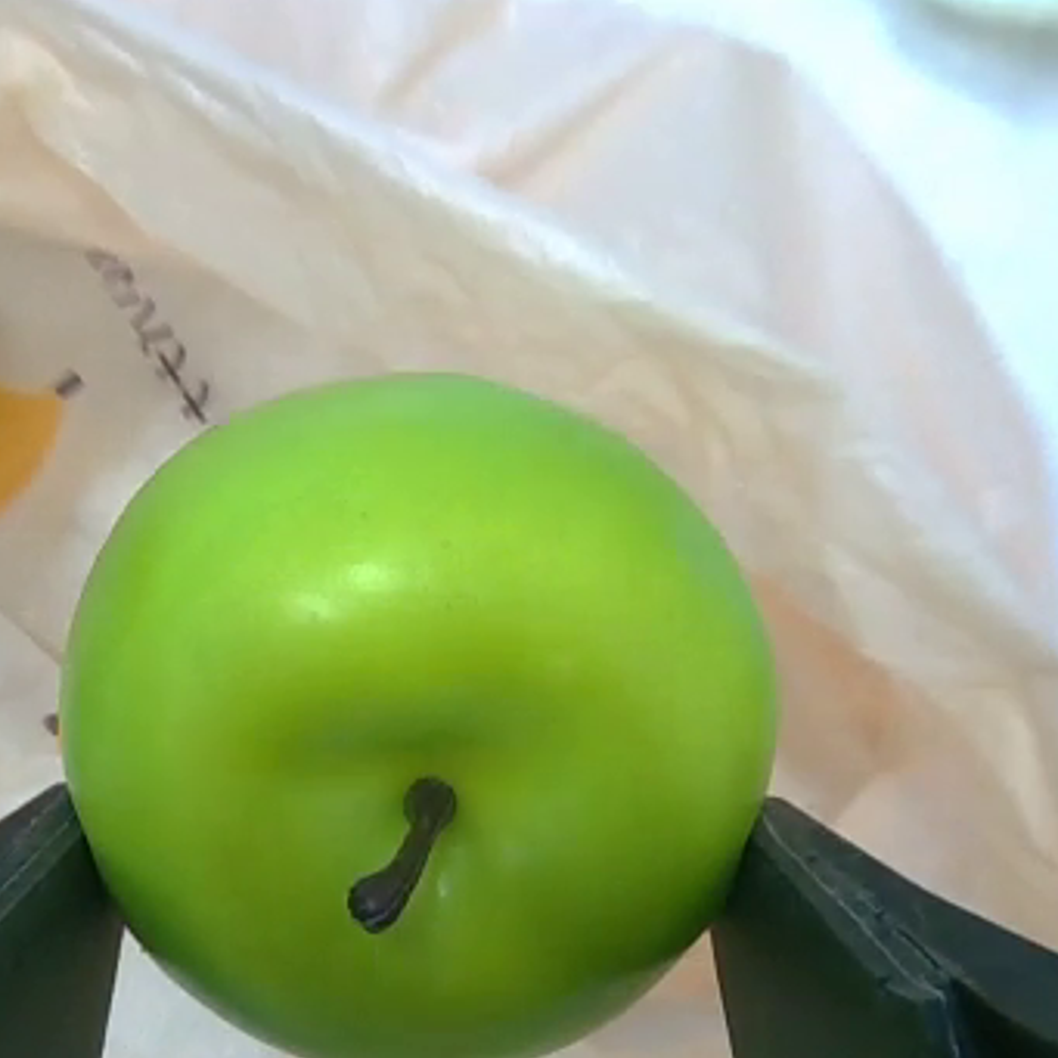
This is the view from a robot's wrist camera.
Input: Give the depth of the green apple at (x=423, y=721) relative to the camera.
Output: I'd estimate 10.9 centimeters.
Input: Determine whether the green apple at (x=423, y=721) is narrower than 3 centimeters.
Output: no
